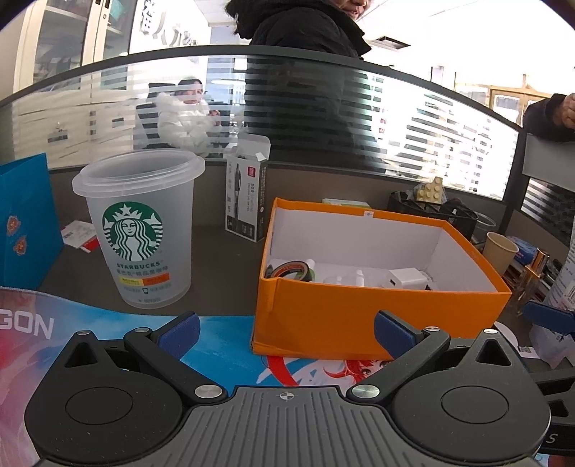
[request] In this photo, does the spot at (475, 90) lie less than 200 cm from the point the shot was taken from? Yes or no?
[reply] No
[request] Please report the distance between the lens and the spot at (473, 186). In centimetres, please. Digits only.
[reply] 54.4
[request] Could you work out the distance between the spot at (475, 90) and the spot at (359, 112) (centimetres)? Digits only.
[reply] 544.3
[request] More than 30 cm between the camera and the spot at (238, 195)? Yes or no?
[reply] Yes
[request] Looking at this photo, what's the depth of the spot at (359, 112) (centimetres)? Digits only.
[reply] 45.1
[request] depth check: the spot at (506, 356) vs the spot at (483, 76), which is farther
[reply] spot at (483, 76)
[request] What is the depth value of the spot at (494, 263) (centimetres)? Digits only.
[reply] 40.2
